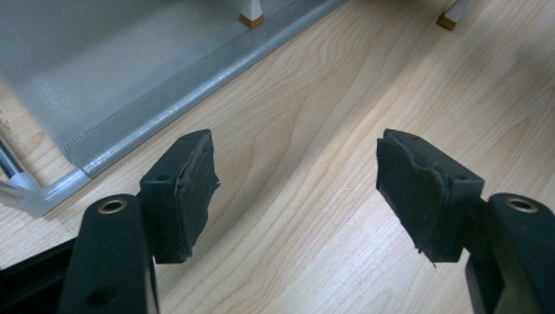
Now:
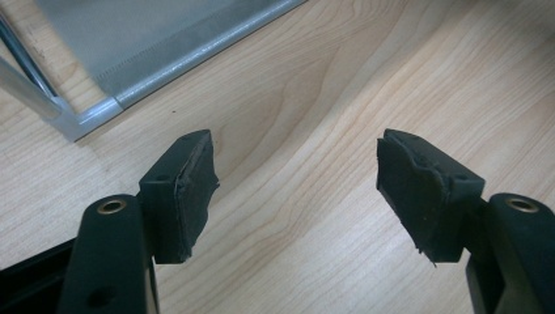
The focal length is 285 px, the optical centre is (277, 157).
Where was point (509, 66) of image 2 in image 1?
[472, 102]
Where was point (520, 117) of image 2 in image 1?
[485, 153]
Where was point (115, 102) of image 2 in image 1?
[83, 173]
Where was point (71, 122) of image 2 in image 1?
[35, 201]
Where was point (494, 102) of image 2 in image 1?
[460, 140]
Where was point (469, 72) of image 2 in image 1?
[434, 112]
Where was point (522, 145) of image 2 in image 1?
[490, 182]
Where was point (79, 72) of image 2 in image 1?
[45, 142]
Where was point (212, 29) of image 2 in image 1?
[180, 87]
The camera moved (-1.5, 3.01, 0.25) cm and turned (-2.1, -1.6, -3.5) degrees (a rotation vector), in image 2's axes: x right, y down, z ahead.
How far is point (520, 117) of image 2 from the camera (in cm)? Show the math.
In image 1: (485, 153)
Lens distortion: small
Without the rotation = (485, 153) rotated by (2.1, 1.6, 3.5) degrees = (498, 156)
Disparity in y = 156 − 117 = 39 px
Pixels from centre = 156 − 157 = -1 px
Depth = (focal length × move down − pixels from centre × move ahead) ÷ disparity = (285 × 3.01 − (-1) × 0.25) ÷ 39 = (857.85 − (-0.25)) ÷ 39 = 858.1 ÷ 39 = 22.0 cm
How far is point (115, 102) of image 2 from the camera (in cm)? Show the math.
In image 1: (83, 173)
Lens distortion: small
Without the rotation = (83, 173) rotated by (2.1, 1.6, 3.5) degrees = (94, 151)
Disparity in y = 151 − 102 = 49 px
Pixels from centre = 151 − 157 = -6 px
Depth = (focal length × move down − pixels from centre × move ahead) ÷ disparity = (285 × 3.01 − (-6) × 0.25) ÷ 49 = (857.85 − (-1.5)) ÷ 49 = 859.35 ÷ 49 = 17.5 cm
